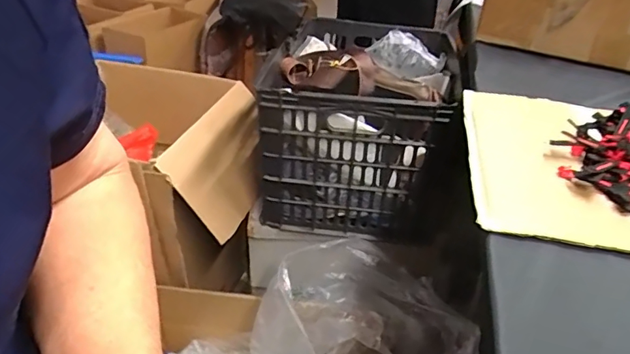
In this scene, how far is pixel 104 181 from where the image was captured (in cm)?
31.0

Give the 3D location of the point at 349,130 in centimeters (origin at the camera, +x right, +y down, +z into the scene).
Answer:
(5.6, -7.6, 78.9)

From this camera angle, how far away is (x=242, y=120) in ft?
3.429

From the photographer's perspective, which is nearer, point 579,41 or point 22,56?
point 22,56

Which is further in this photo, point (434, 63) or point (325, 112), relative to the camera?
point (434, 63)

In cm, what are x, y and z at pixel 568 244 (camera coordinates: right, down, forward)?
(21.2, 5.6, 40.4)

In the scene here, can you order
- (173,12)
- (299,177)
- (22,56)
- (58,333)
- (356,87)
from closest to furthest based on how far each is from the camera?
1. (22,56)
2. (58,333)
3. (356,87)
4. (299,177)
5. (173,12)

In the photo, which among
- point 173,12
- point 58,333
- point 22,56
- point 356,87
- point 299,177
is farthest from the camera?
point 173,12

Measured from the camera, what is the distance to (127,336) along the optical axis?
0.246m

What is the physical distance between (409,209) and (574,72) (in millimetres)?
345

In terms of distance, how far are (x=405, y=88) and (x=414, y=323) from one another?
0.396m

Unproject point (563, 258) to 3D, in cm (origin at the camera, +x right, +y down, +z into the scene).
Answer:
(20.0, 6.5, 39.0)

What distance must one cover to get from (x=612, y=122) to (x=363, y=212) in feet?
1.406

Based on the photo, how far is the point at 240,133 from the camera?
1.030 metres

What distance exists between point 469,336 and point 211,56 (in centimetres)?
129.8

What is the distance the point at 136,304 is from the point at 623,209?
41.8 centimetres

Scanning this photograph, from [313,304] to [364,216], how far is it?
0.608 ft

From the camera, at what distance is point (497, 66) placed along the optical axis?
2.697ft

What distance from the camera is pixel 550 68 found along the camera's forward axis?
31.41 inches

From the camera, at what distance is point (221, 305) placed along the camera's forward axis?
0.971 metres

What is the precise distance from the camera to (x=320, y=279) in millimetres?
888

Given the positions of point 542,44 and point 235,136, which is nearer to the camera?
point 542,44

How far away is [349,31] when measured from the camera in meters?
1.127
